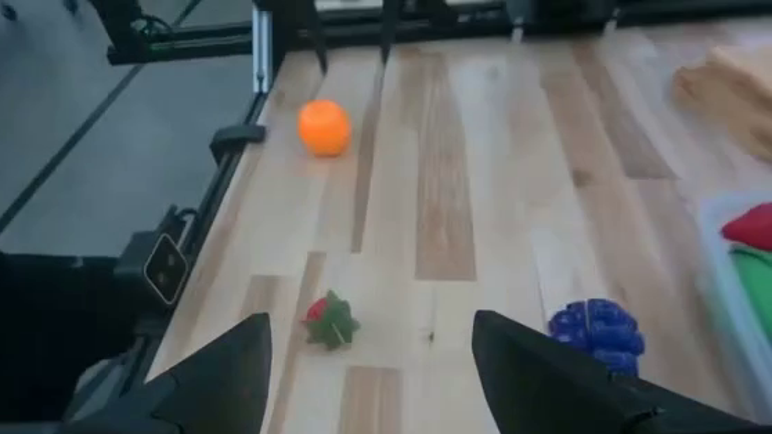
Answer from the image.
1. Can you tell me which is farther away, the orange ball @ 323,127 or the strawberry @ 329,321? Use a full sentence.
Checking the orange ball @ 323,127 against the strawberry @ 329,321, the farther from the camera turns out to be the orange ball.
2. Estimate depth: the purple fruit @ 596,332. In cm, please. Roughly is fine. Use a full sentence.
The range from the camera to the purple fruit @ 596,332 is 25 centimeters.
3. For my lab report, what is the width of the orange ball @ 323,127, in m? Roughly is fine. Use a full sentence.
Side to side, the width of the orange ball @ 323,127 is about 0.05 meters.
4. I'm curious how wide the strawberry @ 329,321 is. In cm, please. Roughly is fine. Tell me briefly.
In reality, the strawberry @ 329,321 is 3 centimeters wide.
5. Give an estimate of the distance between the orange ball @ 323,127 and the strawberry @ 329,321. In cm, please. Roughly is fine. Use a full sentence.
In the real scene, the orange ball @ 323,127 and the strawberry @ 329,321 are separated by 22 centimeters, point to point.
